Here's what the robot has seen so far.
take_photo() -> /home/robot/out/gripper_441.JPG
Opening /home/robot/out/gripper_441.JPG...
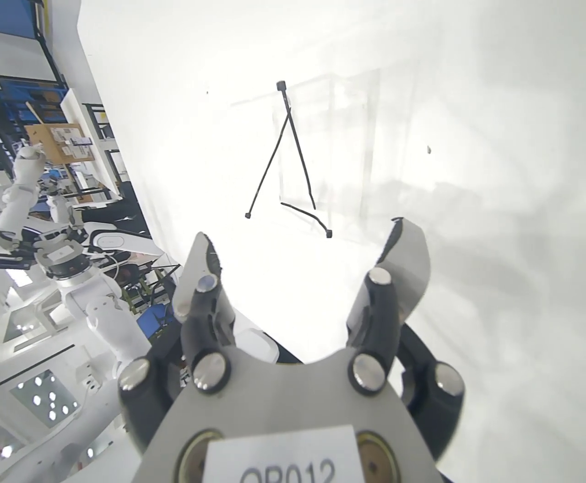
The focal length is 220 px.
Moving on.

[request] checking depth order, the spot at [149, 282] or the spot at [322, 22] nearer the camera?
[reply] The spot at [322, 22]
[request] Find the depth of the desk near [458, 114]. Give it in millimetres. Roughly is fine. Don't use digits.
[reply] One hundred seven millimetres
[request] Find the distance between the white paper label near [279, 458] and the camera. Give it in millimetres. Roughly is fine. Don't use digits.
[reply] Forty-three millimetres
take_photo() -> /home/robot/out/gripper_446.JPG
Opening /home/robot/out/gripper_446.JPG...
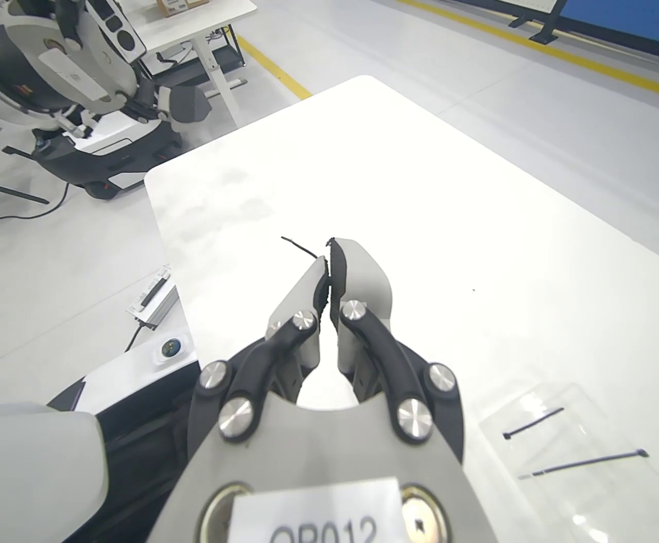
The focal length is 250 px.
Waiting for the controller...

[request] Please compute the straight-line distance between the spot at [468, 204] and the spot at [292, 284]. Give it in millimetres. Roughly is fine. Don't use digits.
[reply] Three hundred five millimetres
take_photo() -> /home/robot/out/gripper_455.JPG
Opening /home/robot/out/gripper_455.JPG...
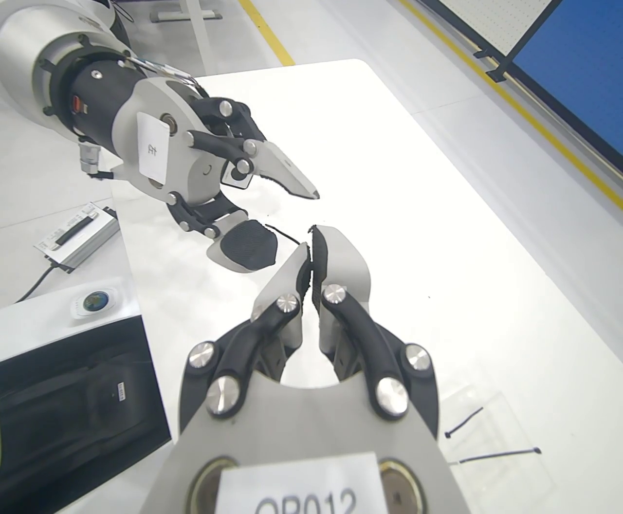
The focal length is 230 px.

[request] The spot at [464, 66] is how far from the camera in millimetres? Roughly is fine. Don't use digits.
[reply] One thousand seven hundred ninety millimetres
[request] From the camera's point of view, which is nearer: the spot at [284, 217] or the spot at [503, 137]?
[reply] The spot at [284, 217]
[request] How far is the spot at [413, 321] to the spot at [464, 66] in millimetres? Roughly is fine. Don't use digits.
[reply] Two thousand three hundred ninety-six millimetres
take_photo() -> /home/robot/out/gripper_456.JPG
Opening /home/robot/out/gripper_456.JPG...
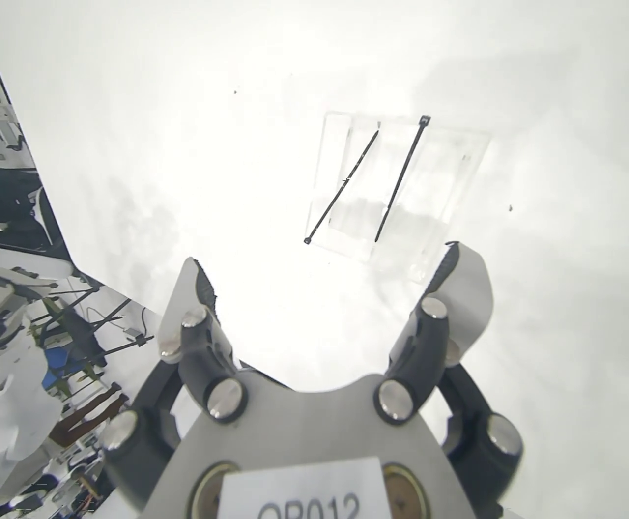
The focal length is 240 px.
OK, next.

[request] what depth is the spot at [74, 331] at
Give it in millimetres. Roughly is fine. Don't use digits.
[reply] One thousand nine hundred ninety-four millimetres
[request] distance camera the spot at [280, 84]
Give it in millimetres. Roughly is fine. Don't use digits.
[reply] One hundred eighty-four millimetres
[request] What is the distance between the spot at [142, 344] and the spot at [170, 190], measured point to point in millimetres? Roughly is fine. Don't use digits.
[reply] Three thousand seventy-three millimetres
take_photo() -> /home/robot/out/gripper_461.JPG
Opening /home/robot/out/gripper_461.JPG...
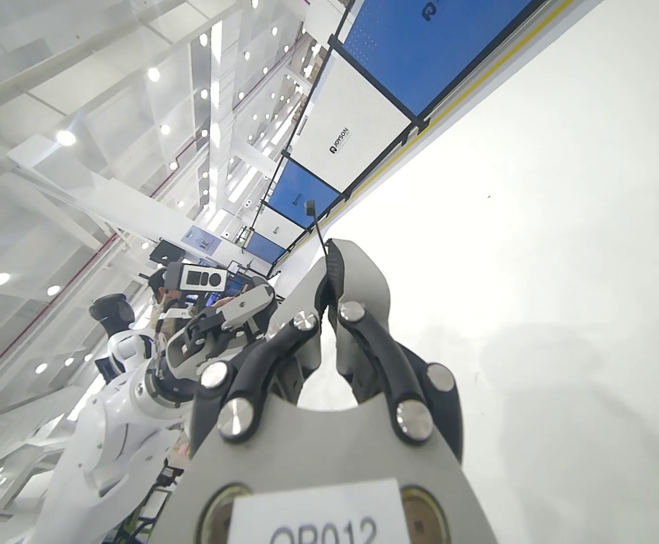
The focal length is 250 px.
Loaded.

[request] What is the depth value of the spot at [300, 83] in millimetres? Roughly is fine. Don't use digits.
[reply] Five thousand eight hundred fifty-eight millimetres
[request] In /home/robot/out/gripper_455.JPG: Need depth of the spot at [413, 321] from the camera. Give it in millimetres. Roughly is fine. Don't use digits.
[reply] Three hundred sixteen millimetres
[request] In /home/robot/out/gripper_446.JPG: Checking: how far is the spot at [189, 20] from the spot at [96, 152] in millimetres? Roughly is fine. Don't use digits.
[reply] Eight hundred fifty-eight millimetres
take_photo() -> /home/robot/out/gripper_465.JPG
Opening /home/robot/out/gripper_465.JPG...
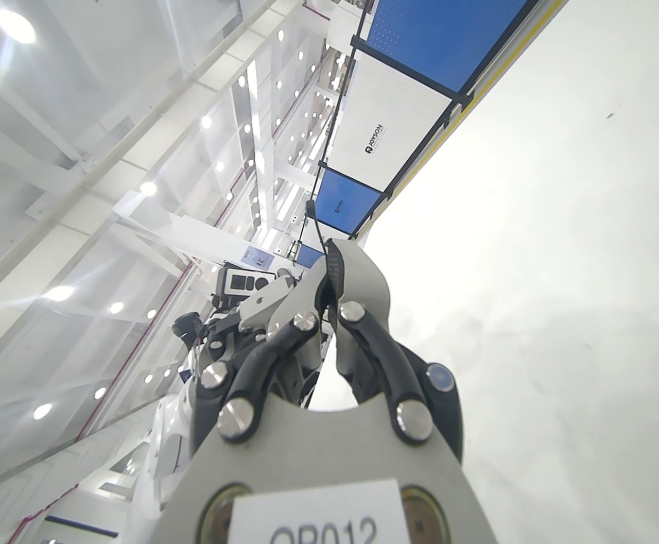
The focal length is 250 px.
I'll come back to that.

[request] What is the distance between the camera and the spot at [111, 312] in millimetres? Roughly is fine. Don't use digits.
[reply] Four thousand sixty millimetres
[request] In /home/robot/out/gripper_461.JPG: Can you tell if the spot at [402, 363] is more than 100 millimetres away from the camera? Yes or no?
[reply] No
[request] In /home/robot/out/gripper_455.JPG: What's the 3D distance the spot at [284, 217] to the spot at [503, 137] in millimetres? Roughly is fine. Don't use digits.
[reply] One thousand nine hundred thirty-six millimetres
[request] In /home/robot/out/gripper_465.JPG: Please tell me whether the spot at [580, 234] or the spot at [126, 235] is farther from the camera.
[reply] The spot at [126, 235]
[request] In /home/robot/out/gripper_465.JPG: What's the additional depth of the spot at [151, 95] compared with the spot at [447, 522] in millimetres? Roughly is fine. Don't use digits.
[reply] Three thousand five hundred eighty-one millimetres
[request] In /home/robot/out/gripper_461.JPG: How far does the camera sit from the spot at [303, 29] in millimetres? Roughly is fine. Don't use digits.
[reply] Five thousand seven hundred nineteen millimetres
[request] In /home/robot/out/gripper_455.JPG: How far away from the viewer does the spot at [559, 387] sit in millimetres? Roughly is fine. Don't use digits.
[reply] Three hundred nine millimetres
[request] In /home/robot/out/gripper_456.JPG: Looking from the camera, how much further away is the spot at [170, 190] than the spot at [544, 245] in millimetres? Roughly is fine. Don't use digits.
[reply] One hundred forty-five millimetres
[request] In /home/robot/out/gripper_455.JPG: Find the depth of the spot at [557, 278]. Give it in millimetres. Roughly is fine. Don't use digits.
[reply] One thousand one hundred ninety-four millimetres
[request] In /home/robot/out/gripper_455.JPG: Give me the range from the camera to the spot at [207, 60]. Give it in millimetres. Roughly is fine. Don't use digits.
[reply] One thousand two hundred ninety millimetres
